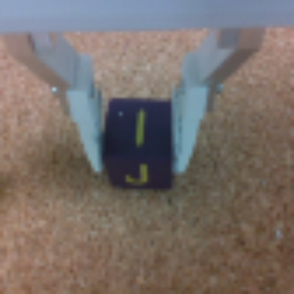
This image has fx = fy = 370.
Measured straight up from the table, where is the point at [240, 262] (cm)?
approx. 0.0 cm
